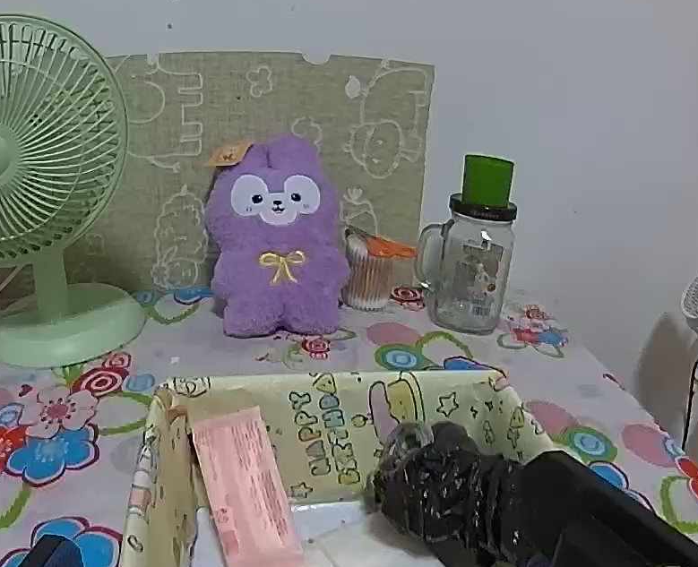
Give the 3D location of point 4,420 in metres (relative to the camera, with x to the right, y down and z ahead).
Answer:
(-0.283, 0.103, 0.381)

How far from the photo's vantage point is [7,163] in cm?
35.7

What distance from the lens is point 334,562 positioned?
25.4cm

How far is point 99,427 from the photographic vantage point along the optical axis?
0.388 meters

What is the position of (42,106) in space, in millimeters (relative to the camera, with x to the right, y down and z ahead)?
(-226, -146, 361)

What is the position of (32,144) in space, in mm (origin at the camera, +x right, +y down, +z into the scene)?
(-236, -117, 365)

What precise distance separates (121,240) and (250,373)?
0.271m

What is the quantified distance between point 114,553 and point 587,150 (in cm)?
72.5

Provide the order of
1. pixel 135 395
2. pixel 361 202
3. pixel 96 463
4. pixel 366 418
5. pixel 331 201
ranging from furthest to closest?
pixel 361 202 > pixel 331 201 > pixel 135 395 > pixel 96 463 > pixel 366 418

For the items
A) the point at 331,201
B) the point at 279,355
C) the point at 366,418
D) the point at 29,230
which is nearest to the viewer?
the point at 366,418

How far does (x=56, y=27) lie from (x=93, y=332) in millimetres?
290

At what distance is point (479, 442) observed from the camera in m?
0.313

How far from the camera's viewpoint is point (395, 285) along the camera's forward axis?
0.705 m

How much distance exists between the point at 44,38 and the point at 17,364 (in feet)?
1.006

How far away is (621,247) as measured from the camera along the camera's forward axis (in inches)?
30.30

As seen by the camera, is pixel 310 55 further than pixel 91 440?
Yes

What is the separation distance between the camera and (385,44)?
2.004 ft

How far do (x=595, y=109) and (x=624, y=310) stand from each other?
0.322m

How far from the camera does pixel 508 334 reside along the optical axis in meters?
0.605

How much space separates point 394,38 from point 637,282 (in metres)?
0.521

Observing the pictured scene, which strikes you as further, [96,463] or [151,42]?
[151,42]

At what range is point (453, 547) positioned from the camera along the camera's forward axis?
10.24 inches
